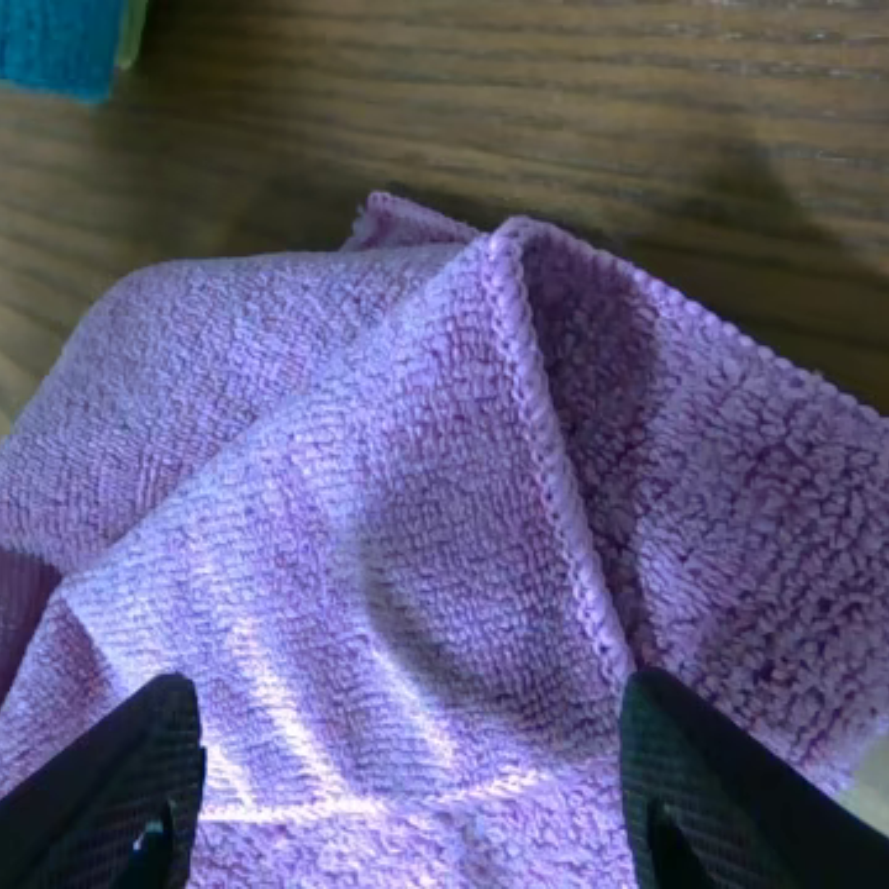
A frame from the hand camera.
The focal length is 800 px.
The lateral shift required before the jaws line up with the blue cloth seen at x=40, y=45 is 3.2 in to the left.
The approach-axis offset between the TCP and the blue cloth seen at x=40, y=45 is 5.0 in.
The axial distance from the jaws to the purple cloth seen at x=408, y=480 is 1.0 in.
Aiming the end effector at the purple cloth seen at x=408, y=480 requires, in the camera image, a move up.
